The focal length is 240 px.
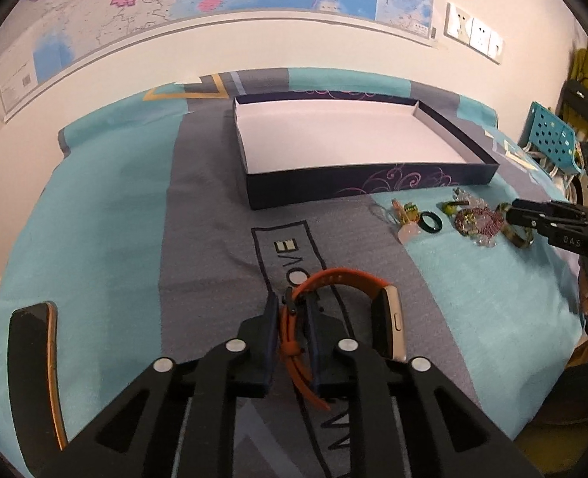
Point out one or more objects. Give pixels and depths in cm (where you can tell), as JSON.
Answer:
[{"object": "open dark blue box", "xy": [366, 183], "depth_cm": 18.0}, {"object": "smartwatch", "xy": [385, 315], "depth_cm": 10.3}, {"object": "teal perforated chair", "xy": [552, 136]}, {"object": "phone", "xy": [32, 373]}]

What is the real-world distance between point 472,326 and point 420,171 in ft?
0.437

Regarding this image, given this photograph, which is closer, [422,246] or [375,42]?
[422,246]

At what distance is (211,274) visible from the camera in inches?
5.43

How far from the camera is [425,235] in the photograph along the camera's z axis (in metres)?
0.167

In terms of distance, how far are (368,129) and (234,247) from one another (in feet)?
0.754

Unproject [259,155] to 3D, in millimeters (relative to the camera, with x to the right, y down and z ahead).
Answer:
(-32, -80, 216)

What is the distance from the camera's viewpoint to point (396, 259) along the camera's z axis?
152mm

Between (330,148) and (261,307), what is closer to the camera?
(261,307)

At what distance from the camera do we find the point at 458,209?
0.183m

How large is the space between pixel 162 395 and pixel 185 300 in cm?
8.1

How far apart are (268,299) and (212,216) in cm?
8.9

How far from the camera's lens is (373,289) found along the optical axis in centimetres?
12.2

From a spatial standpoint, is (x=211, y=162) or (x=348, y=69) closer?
(x=211, y=162)

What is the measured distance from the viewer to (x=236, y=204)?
0.577 feet

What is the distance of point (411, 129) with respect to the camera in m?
0.287

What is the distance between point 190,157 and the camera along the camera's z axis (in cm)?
21.5

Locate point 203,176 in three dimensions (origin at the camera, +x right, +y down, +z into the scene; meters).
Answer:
(-0.080, -0.056, 0.196)
